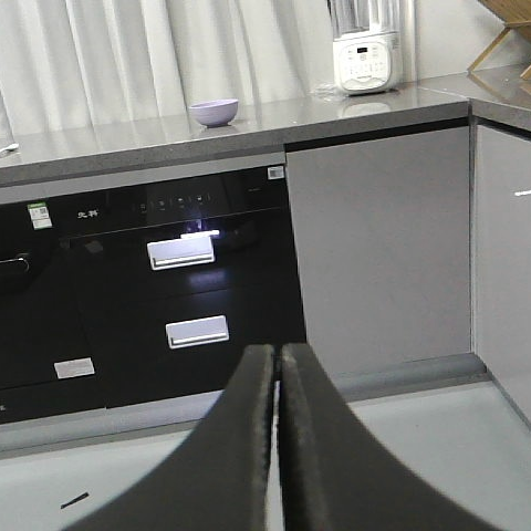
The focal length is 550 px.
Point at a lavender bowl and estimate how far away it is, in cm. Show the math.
Pixel: (215, 113)
Edges: (192, 116), (237, 110)
Size in pixels = √((237 - 192)² + (116 - 110)²) = 45 px
Real size ≈ 11.9 cm
Distance = focal length × real size / size in pixels = 550 × 11.9 / 45 = 145.4 cm
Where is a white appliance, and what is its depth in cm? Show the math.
Pixel: (366, 24)
Edges: (333, 47), (398, 44)
Size in pixels = √((398 - 333)² + (47 - 44)²) = 65 px
Real size ≈ 18.9 cm
Distance = focal length × real size / size in pixels = 550 × 18.9 / 65 = 159.9 cm
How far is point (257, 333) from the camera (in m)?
1.529
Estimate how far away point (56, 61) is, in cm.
181.8
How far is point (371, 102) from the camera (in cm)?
152.1
